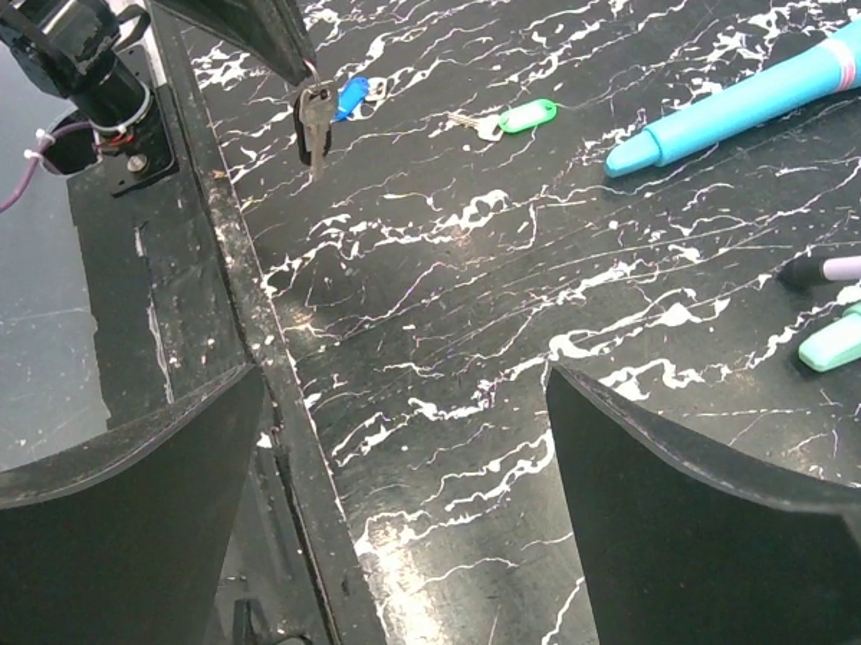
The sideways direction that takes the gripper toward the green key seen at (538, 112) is right.
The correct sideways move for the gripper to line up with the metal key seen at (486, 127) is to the right.
